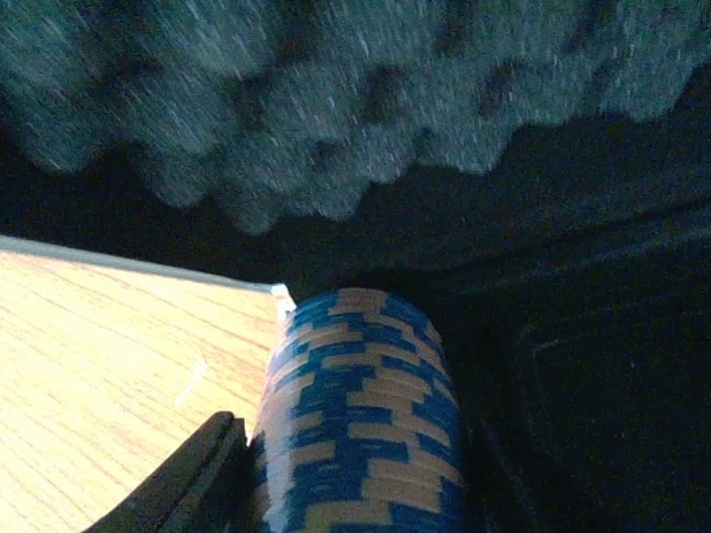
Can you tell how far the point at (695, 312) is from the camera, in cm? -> 11.8 cm
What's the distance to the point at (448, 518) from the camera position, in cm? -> 5.8 cm
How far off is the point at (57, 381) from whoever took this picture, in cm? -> 21.6 cm
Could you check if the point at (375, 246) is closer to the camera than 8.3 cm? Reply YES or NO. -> NO
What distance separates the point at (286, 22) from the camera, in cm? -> 6.5 cm
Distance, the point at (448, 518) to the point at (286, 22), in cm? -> 6.1 cm
